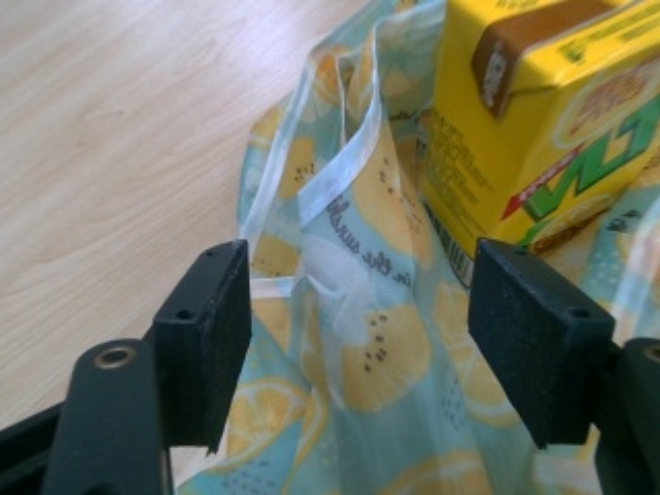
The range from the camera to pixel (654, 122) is 5 inches.
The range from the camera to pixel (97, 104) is 10 inches.
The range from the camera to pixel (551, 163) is 5 inches.
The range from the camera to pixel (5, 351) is 8 inches.
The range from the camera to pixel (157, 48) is 11 inches.
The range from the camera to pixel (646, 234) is 6 inches.
